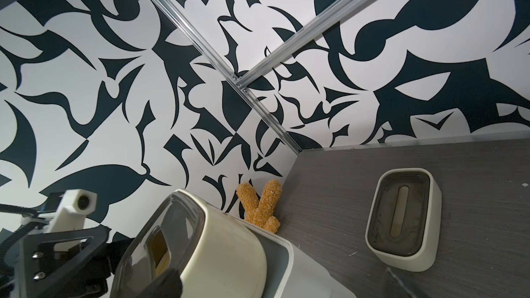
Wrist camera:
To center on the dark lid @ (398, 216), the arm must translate right.
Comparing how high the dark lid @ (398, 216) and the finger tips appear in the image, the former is higher.
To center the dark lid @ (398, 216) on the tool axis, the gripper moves 24.1 centimeters to the right and 21.6 centimeters down.
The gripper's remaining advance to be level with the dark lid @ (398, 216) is 28.8 centimeters.
